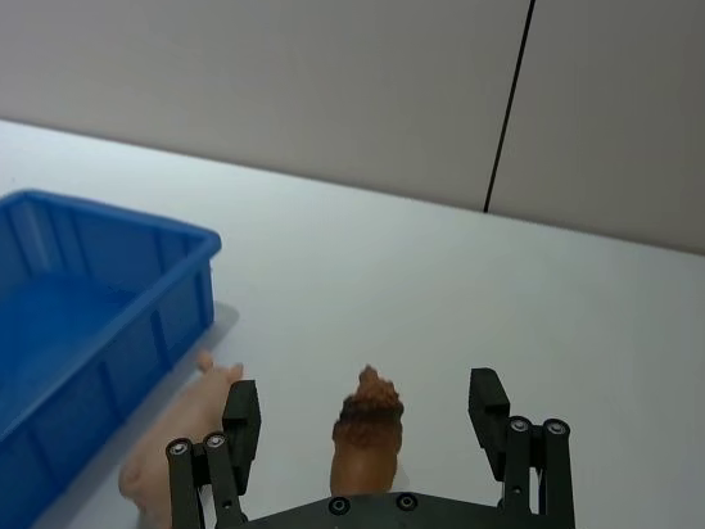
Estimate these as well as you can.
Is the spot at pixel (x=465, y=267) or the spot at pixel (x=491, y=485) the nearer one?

The spot at pixel (x=491, y=485).

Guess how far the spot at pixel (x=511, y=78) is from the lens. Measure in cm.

48.4cm.

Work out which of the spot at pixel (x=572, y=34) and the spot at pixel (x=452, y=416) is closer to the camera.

The spot at pixel (x=452, y=416).

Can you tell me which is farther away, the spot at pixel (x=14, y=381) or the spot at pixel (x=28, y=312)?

The spot at pixel (x=28, y=312).

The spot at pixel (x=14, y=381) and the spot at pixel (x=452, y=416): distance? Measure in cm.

27.9cm.

